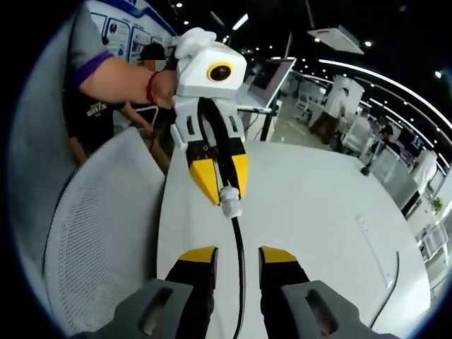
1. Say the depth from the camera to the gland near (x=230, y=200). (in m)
About 0.133 m.
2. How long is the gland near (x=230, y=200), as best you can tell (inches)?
About 1.2 in.
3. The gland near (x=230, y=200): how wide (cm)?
About 1.8 cm.
